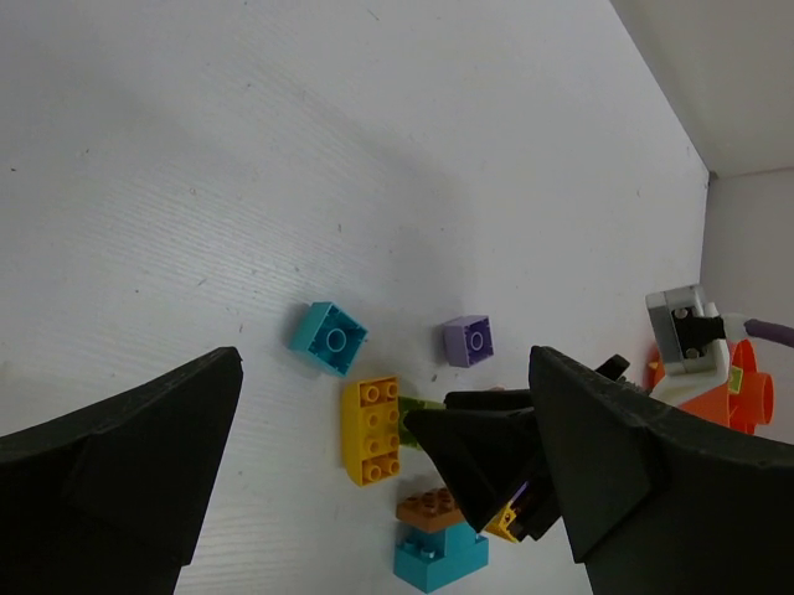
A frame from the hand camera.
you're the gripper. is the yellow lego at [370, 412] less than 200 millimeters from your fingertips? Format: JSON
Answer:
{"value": true}
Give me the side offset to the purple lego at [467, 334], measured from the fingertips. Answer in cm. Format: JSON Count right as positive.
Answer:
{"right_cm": 5.5}
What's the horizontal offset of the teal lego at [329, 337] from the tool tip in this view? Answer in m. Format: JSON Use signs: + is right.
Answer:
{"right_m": -0.035}
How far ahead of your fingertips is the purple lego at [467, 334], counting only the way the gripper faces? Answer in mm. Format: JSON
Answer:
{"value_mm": 126}
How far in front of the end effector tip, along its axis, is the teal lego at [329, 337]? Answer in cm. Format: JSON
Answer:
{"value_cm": 7.9}
